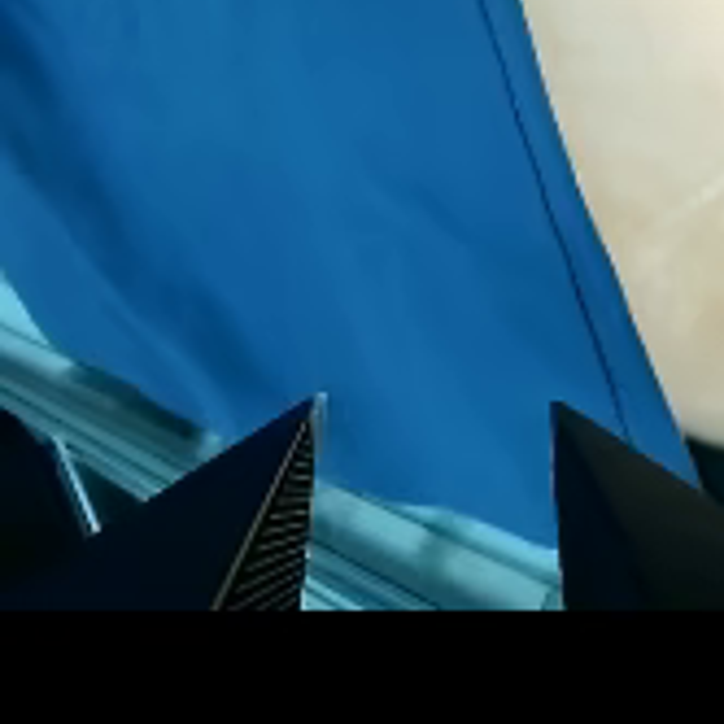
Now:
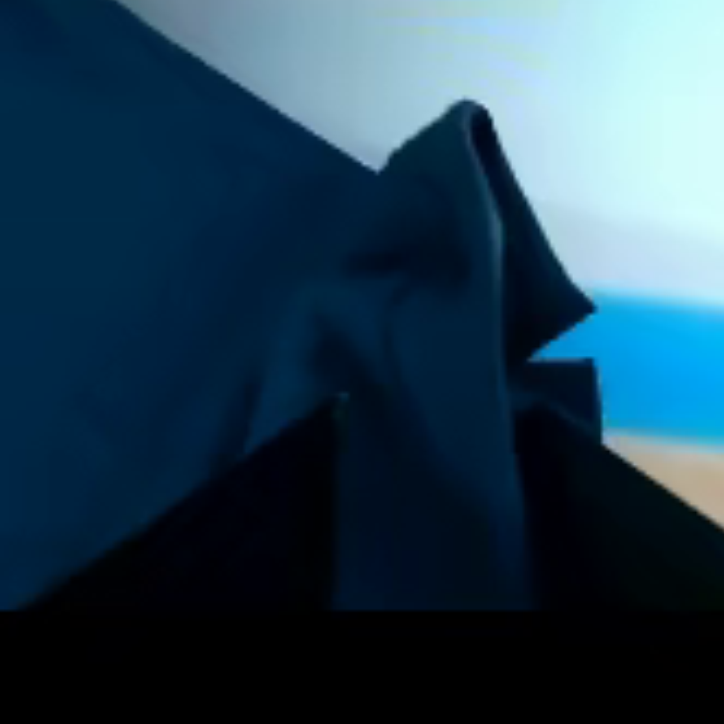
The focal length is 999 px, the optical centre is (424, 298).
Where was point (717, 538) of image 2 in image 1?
on the gripper
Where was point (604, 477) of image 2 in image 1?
on the gripper
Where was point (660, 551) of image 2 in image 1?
on the gripper
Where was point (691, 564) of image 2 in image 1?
on the gripper
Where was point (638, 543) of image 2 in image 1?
on the gripper
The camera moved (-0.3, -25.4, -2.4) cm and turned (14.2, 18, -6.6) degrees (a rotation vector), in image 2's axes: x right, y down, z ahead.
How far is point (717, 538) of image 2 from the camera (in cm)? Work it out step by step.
In image 1: it moves with the camera, so can't triangulate
Depth by eye ~ 13.8 cm
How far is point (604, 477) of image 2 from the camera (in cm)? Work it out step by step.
In image 1: it moves with the camera, so can't triangulate
Depth by eye ~ 15.7 cm
